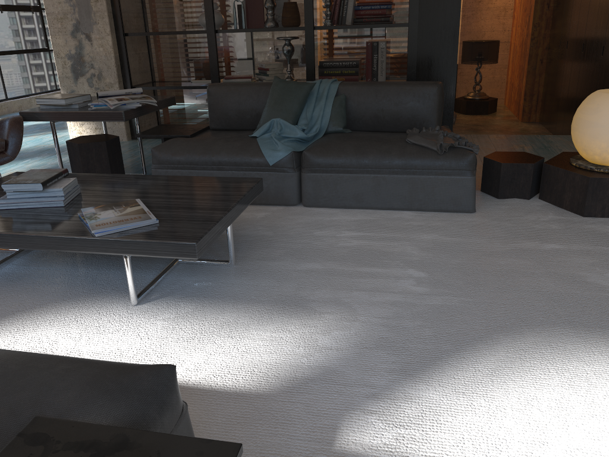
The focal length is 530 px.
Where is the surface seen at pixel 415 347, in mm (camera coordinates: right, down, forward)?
(384, 411, 1828)

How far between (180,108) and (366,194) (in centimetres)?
351

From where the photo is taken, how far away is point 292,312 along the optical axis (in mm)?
2090

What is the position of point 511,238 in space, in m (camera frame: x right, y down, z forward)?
(1.06, 0.05, 2.71)

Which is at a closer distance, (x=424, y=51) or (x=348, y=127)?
(x=348, y=127)

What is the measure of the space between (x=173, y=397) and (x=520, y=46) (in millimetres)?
8858

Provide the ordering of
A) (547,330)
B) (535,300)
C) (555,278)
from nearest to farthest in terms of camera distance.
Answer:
(547,330)
(535,300)
(555,278)

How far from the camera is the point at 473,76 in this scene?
984 centimetres

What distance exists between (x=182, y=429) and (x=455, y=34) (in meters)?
4.26

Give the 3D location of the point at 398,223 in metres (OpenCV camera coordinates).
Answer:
(0.52, -0.03, 2.95)

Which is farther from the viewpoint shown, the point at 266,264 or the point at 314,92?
the point at 314,92

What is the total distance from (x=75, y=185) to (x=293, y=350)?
1460 mm

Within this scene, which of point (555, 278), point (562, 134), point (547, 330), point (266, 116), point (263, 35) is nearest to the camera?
point (547, 330)

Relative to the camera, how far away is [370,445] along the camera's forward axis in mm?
1415

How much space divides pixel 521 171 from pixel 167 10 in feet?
13.6

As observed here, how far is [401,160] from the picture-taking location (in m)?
3.06

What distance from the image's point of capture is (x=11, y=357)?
1.21 m

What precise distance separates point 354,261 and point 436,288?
0.44 m

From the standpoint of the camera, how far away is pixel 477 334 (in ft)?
6.21

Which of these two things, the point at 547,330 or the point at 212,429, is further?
the point at 547,330

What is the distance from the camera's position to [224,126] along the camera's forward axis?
150 inches

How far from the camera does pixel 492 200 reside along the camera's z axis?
3.27 m

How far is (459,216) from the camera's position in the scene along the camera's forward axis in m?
3.03
